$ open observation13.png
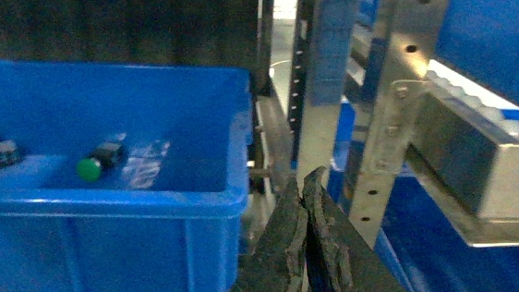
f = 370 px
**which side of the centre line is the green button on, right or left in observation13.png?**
left

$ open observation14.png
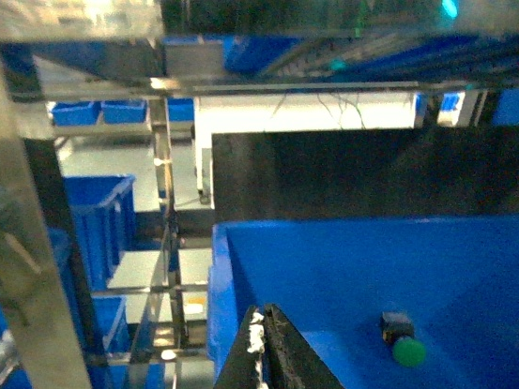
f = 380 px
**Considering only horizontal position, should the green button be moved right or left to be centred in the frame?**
left

